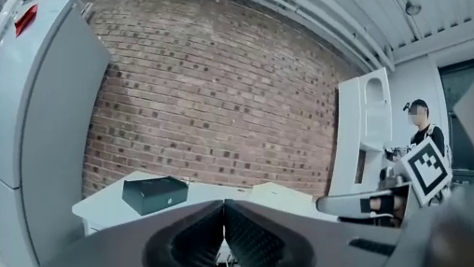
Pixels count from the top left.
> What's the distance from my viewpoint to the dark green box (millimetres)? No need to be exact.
420
